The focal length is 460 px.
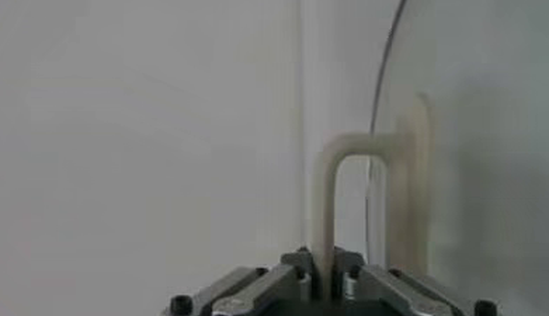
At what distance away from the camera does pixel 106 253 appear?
0.574 m

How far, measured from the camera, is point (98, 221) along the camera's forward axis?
0.569 meters

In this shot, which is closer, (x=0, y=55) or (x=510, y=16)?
(x=510, y=16)

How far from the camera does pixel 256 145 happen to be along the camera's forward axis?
58.4 centimetres

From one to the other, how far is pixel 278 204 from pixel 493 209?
392 mm

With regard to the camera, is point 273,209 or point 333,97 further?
point 273,209

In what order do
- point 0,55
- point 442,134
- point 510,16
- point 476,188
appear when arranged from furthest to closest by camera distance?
point 0,55, point 442,134, point 476,188, point 510,16

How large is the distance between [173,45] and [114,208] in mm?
208

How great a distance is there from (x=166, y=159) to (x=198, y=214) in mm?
78

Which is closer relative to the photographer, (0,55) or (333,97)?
(333,97)

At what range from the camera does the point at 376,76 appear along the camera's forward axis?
34.6 cm

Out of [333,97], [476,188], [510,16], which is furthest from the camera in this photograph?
[333,97]

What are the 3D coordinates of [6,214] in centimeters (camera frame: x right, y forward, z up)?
(-31.1, 55.6, -6.5)

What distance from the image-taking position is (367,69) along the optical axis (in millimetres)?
364

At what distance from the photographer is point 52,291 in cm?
57.0

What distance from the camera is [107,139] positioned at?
561 millimetres

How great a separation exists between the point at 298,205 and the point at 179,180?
153mm

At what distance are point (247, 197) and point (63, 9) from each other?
0.309m

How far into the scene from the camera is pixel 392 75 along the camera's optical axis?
318 millimetres

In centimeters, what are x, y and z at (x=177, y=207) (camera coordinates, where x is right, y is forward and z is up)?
(-11.8, 57.9, -6.0)

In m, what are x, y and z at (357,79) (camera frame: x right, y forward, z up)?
(0.071, 0.387, 0.067)

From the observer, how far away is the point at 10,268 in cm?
56.2

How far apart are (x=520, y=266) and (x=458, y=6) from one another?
133 mm
